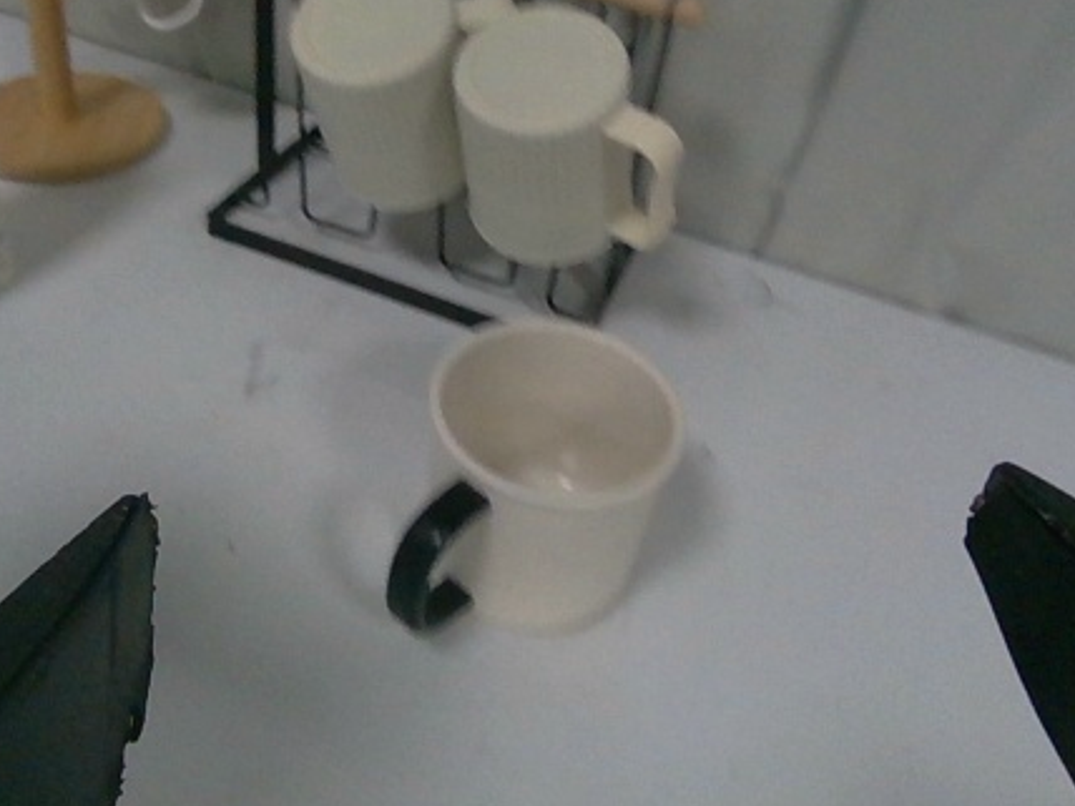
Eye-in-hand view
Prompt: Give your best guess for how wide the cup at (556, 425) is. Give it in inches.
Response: Side to side, the width of the cup at (556, 425) is about 2.9 inches.

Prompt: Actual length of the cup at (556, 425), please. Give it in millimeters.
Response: Measured along its longest side, the cup at (556, 425) is about 120 millimeters.

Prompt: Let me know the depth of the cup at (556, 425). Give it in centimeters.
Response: The cup at (556, 425) appears at a camera distance of 42.9 centimeters.

